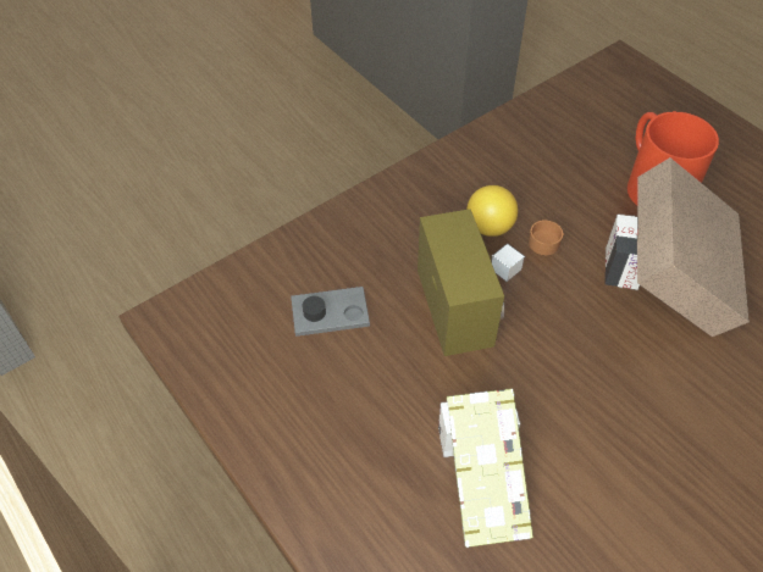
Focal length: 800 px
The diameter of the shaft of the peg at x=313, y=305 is 2.8 cm.
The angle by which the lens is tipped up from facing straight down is 37 degrees.
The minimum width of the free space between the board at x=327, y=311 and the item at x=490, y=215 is 16.6 cm.
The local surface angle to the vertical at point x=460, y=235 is 90 degrees.
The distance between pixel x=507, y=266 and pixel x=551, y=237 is 9.7 cm.
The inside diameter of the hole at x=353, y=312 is 2.4 cm.
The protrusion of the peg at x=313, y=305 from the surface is 1.6 cm.
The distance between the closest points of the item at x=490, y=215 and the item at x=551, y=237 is 2.2 cm.
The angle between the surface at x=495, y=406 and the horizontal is 30 degrees.
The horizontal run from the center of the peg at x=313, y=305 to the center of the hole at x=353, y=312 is 4.7 cm.
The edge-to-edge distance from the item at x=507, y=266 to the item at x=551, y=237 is 3.5 cm.
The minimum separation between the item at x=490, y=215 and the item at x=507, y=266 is 2.1 cm.
